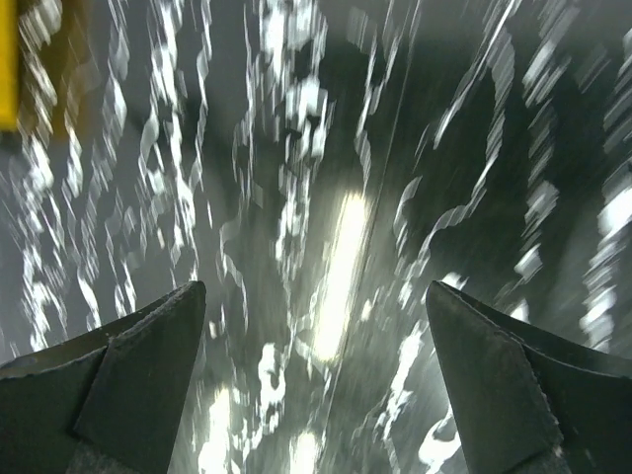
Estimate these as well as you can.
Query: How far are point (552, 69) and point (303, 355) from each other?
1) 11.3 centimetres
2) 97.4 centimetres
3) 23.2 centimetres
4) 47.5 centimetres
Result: 3
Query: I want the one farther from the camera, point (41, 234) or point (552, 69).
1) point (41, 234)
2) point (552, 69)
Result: 1
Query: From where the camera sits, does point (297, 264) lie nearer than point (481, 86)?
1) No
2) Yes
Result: 1
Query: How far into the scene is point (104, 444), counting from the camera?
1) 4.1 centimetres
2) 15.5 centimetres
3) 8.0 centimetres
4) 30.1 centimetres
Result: 3
